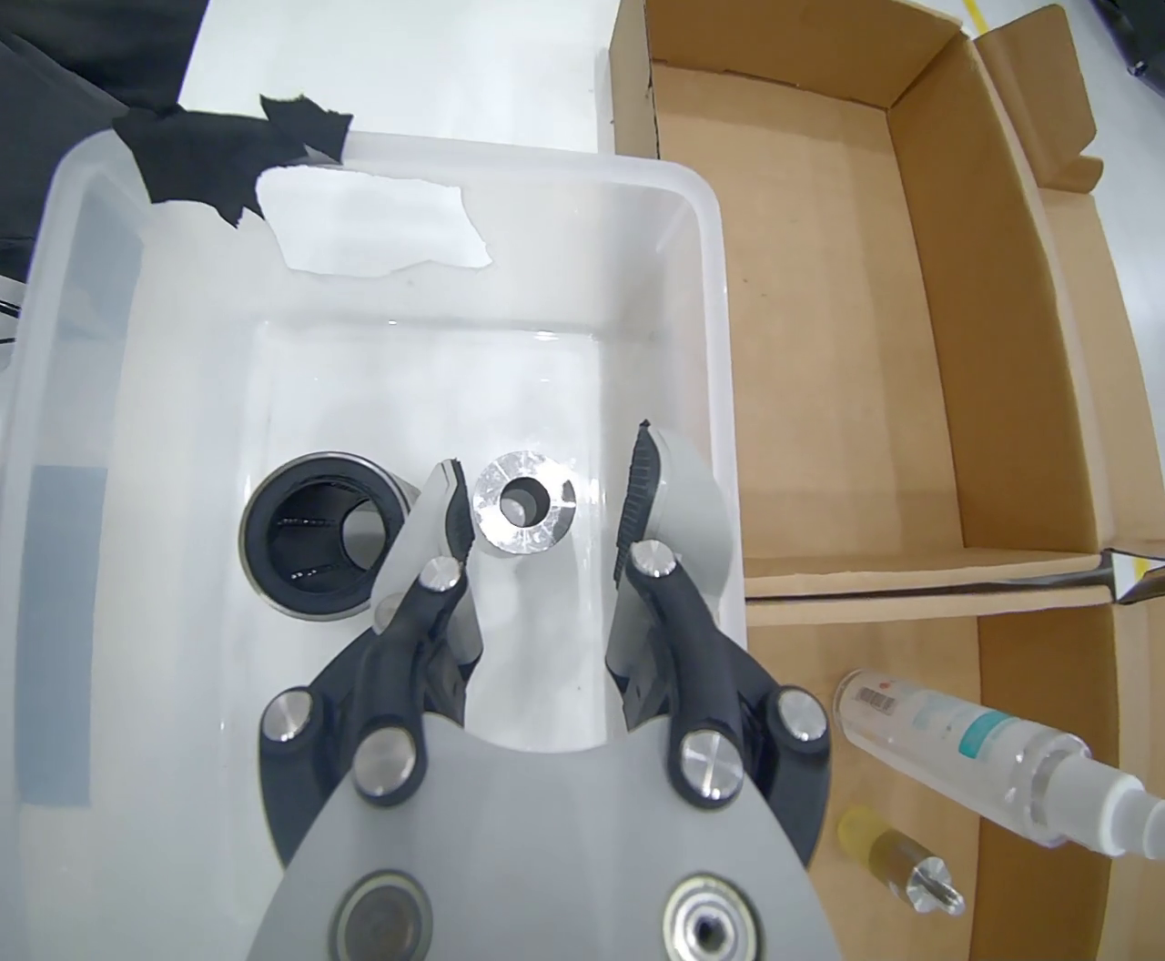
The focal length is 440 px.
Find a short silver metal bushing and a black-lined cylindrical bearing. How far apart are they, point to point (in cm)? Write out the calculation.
Short silver metal bushing: pixel (527, 501), depth: about 16.7 cm
Black-lined cylindrical bearing: pixel (315, 535), depth: about 15.6 cm
Difference in the image plane: about 7.7 cm
Depth difference = 16.7 - 15.6 = 1.1 cm
Straight-line distance = sqrt(difference in the image plane^2 + depth difference^2) = sqrt(7.7^2 + 1.1^2) = 7.8 cm
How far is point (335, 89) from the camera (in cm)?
23.1
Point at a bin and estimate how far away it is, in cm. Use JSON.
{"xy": [546, 166], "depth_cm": 13.2}
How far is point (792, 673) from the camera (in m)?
0.22
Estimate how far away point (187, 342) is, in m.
0.19
